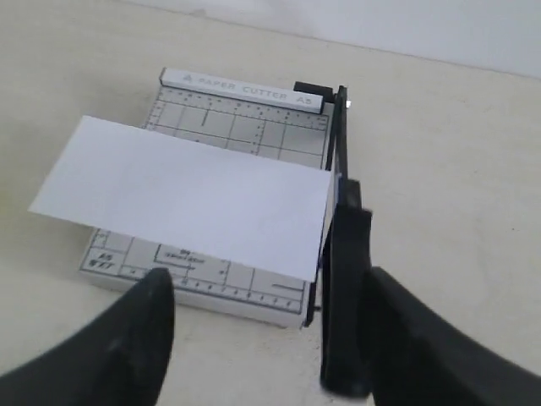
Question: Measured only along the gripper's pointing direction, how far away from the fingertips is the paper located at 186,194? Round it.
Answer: 23 cm along the approach axis.

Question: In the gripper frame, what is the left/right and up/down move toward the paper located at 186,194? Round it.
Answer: Move the gripper 7 cm to the left and 6 cm down.

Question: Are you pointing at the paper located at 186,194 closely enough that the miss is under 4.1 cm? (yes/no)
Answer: no

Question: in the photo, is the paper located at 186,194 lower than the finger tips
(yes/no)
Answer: No.

